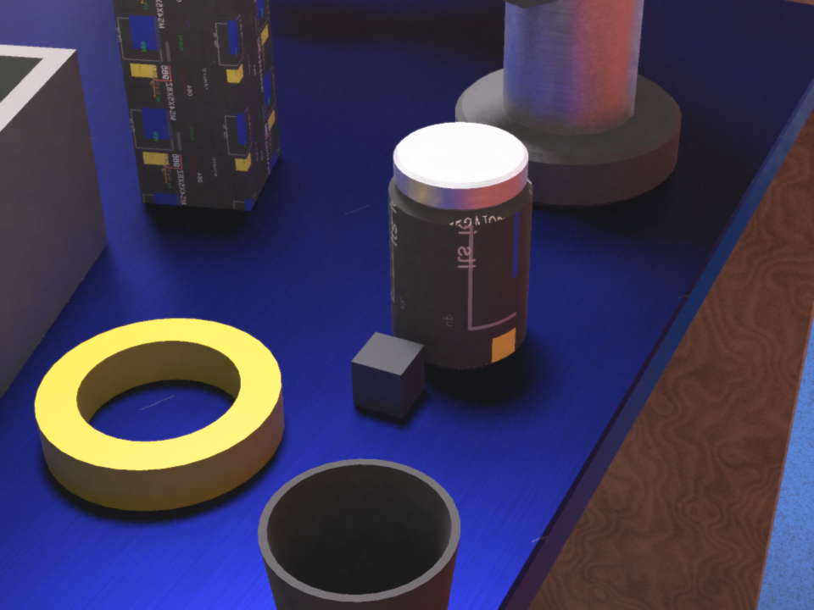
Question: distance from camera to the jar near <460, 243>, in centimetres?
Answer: 62.5 centimetres

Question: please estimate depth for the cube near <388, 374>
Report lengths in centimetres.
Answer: 63.2 centimetres

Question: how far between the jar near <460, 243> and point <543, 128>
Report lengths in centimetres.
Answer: 20.6 centimetres

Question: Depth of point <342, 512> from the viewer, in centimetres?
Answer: 48.9 centimetres

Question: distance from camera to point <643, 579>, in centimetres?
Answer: 146.7 centimetres

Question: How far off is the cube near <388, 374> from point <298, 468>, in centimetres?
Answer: 6.1 centimetres

